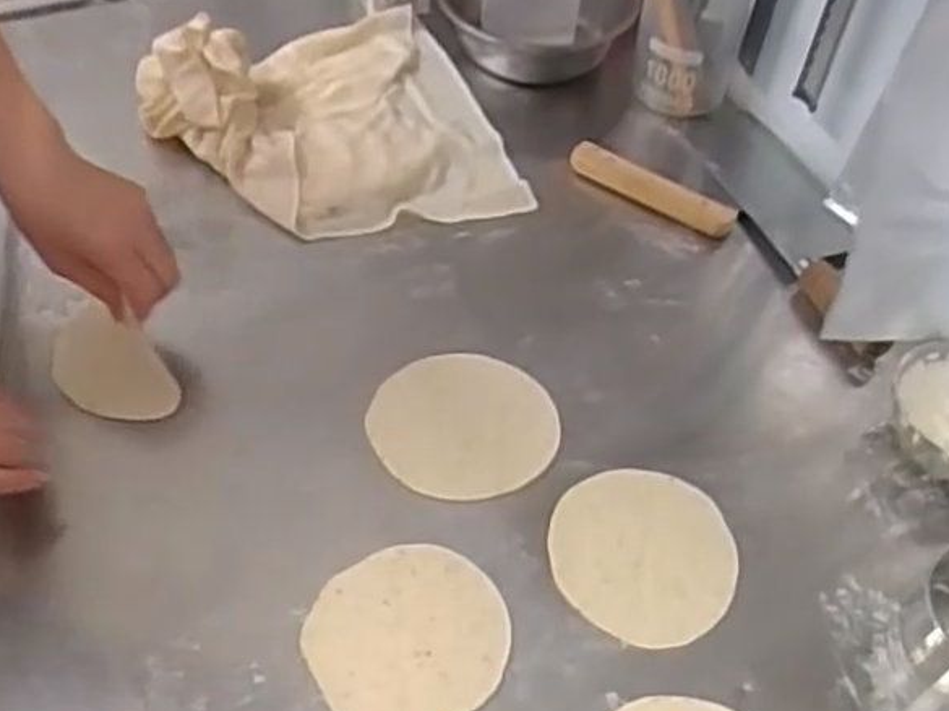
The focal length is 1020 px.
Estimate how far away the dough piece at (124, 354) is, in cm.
70.9
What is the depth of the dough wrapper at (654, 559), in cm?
66.4
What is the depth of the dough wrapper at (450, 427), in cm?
71.5
